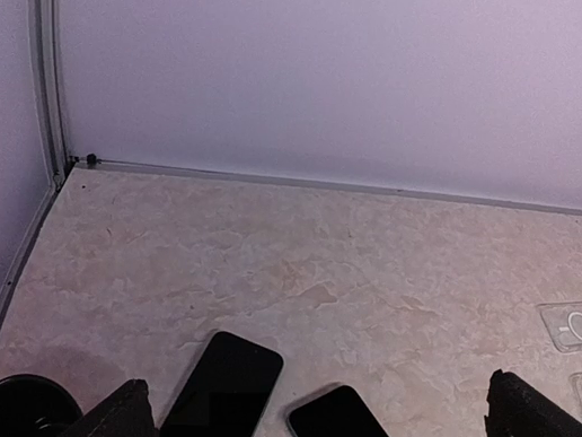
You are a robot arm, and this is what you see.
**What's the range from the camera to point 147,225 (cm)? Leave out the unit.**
45.9

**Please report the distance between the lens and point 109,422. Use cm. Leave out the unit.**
7.7

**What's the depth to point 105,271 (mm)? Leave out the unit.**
397

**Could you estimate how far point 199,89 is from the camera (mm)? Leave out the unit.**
495

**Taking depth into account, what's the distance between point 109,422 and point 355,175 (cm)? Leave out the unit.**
56.6

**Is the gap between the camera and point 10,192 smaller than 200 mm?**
No

